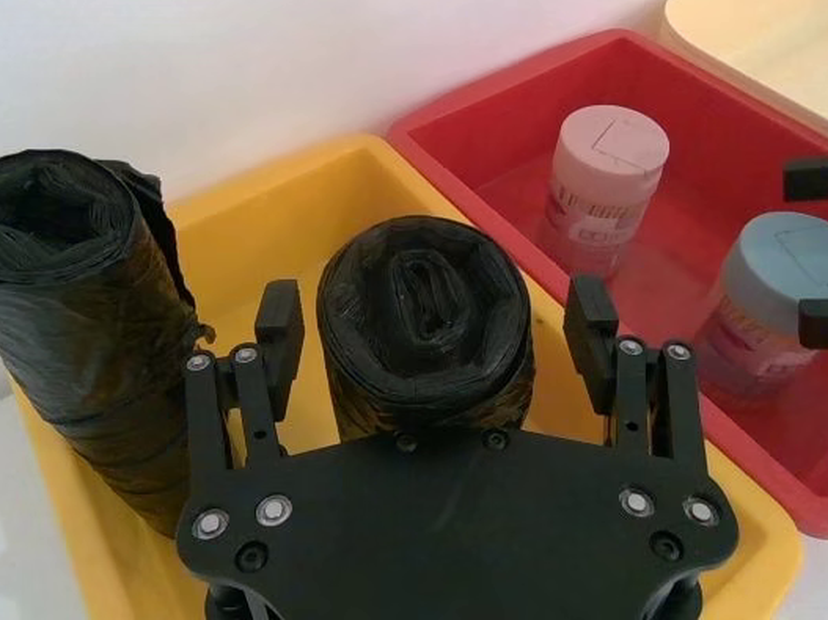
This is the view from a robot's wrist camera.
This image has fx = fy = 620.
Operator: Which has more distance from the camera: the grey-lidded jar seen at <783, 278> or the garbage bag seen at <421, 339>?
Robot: grey-lidded jar
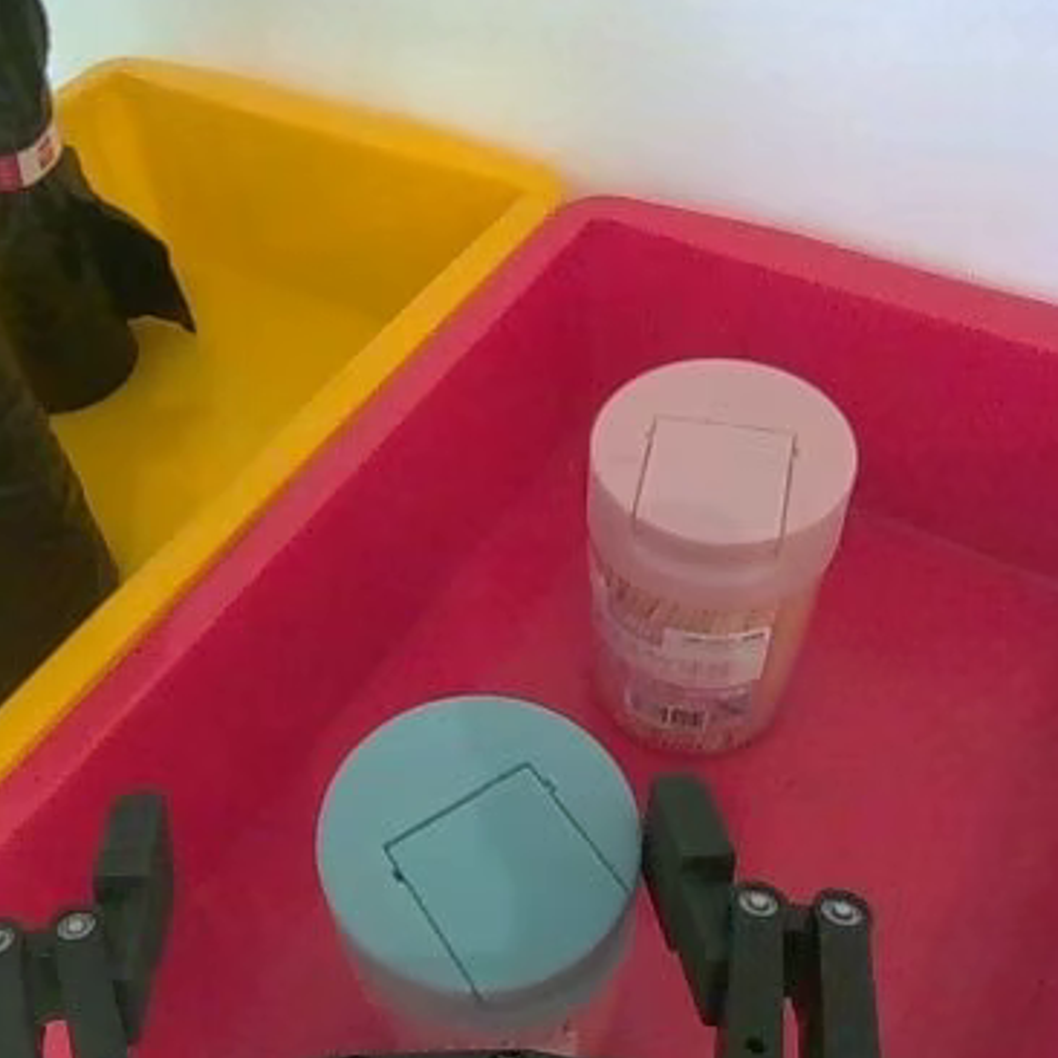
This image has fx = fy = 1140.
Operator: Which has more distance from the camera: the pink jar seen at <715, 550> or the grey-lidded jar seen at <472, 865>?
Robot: pink jar
